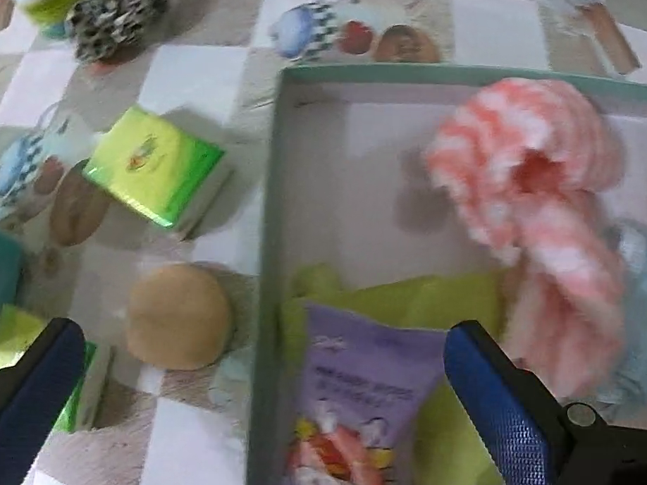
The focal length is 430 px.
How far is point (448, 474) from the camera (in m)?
0.121
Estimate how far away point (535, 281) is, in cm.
14.4
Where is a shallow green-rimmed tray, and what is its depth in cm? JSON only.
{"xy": [271, 206], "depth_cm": 18.3}
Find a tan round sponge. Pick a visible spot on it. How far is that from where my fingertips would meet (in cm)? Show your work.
Where the fingertips would meet: pixel (264, 313), depth ≈ 12.9 cm
Tan round sponge: pixel (177, 316), depth ≈ 18.5 cm
Forward = object depth − fingertip depth = 18.5 − 12.9 = 5.6 cm
Right of the fingertips ≈ -3.8 cm
Down from the fingertips ≈ 1.8 cm
Straight-line distance = √(forward² + right² + down²) = √(5.6² + (-3.8)² + 1.8²) = 7.0 cm
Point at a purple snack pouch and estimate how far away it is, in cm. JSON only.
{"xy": [352, 431], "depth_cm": 13.1}
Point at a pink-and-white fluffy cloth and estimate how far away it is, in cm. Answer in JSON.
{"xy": [528, 185], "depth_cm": 13.2}
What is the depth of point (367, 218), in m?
0.195
